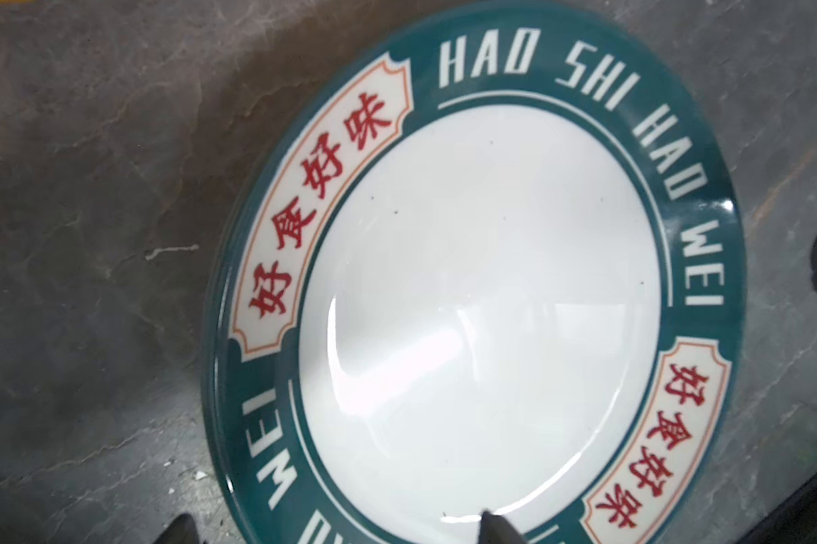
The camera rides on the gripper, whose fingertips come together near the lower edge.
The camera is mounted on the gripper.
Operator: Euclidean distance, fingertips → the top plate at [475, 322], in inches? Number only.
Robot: 3.5
